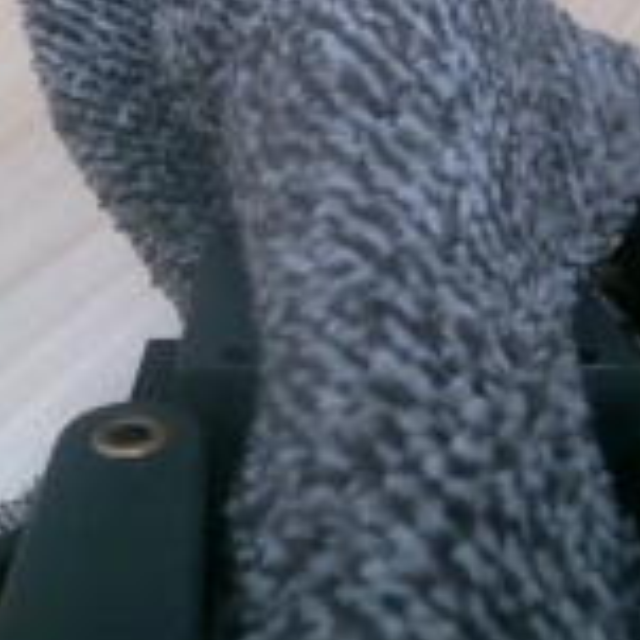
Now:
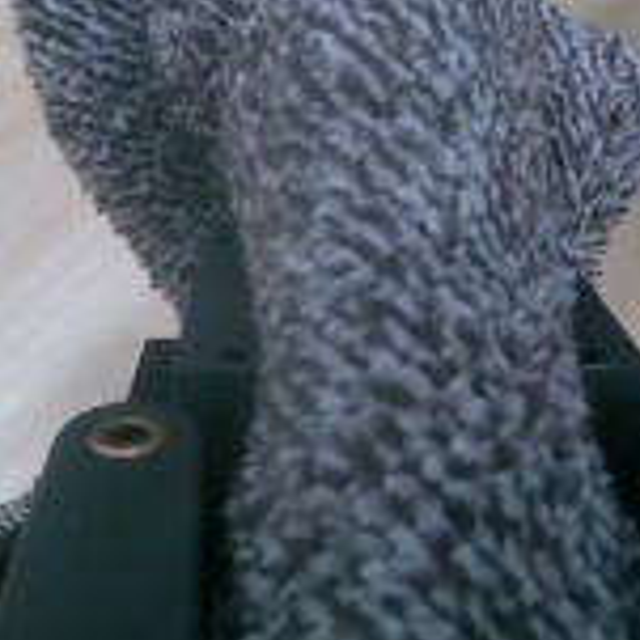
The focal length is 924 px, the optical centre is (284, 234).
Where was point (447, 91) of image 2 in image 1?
moved
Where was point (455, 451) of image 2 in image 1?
on the gripper
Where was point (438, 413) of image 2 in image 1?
on the gripper
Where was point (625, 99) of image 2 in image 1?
moved
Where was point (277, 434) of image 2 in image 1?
on the gripper
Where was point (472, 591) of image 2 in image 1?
on the gripper
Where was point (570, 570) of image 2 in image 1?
on the gripper
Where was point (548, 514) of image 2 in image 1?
on the gripper
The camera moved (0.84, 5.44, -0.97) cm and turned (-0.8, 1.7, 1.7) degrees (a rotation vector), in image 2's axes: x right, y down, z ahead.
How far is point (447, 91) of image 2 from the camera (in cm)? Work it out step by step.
In image 1: it moved, so can't triangulate
Depth by eye: about 7.6 cm
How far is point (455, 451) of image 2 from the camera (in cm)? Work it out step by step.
In image 1: it moves with the camera, so can't triangulate
Depth by eye: about 6.0 cm
